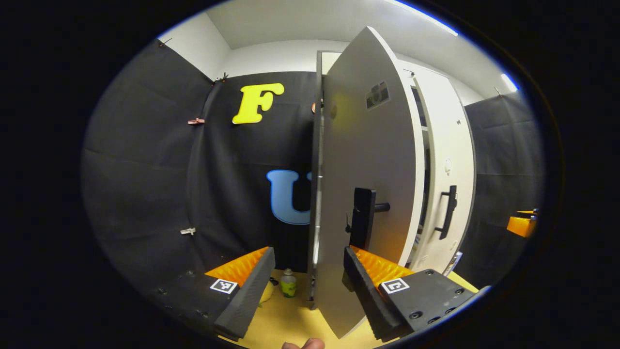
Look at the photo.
[INFO] depth of the spot at pixel x=187, y=114: 26.2 inches
[INFO] the spot at pixel x=300, y=235 compared to the spot at pixel x=248, y=266, nearer: the spot at pixel x=248, y=266
[INFO] camera distance the spot at pixel x=226, y=84 minus the spot at pixel x=188, y=230: 7.0 inches
[INFO] the spot at pixel x=217, y=177 depth (from camera): 30.8 inches
[INFO] camera depth of the spot at pixel x=229, y=126: 32.0 inches
[INFO] the spot at pixel x=217, y=177 distance from the spot at pixel x=226, y=84: 30.2 inches
[INFO] Distance (the spot at pixel x=229, y=126, the spot at pixel x=187, y=114): 12.6 inches
